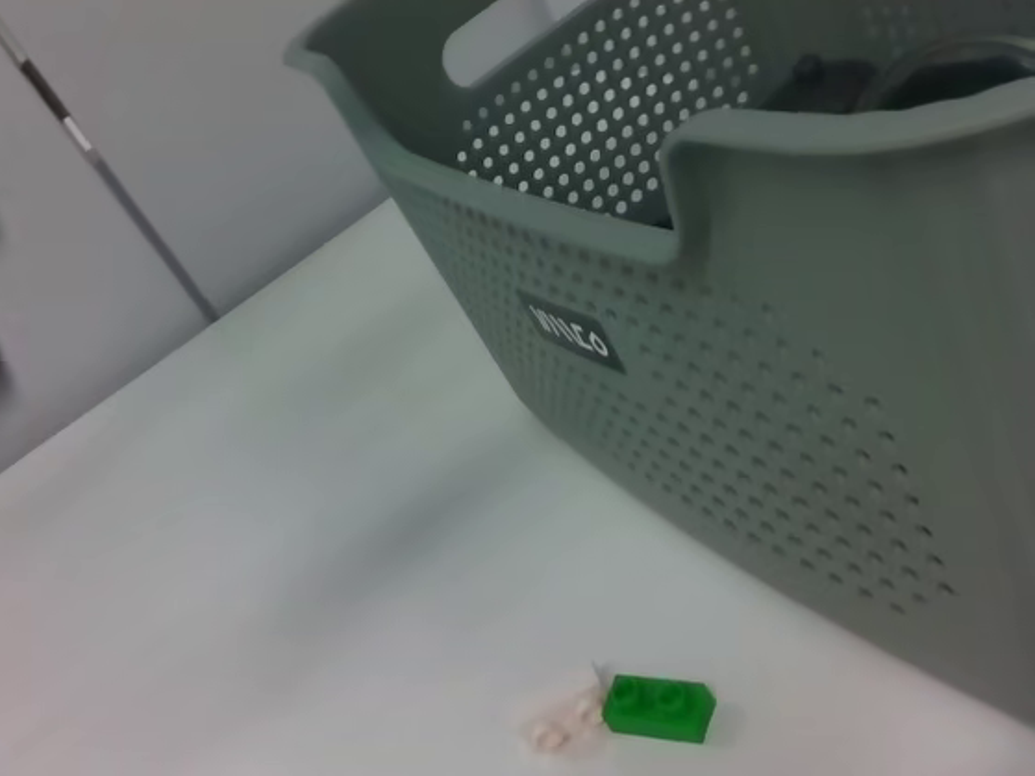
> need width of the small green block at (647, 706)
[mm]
16 millimeters
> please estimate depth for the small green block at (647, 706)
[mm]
347 millimeters
